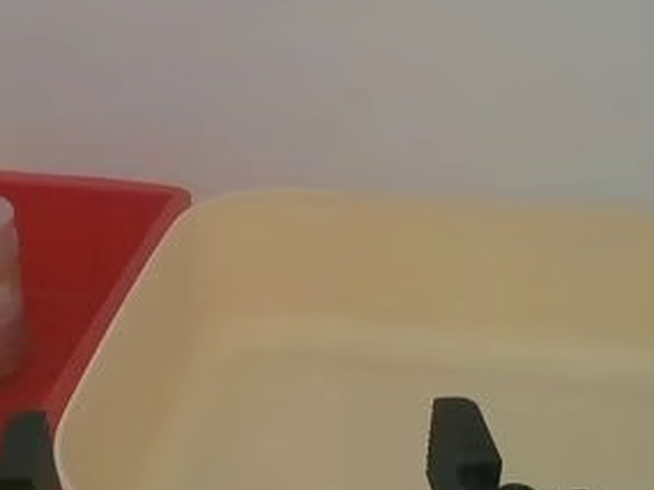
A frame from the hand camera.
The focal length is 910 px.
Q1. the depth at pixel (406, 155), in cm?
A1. I'd say 53.8 centimetres.

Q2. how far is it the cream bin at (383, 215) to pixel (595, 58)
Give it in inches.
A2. Straight line: 5.9 inches.

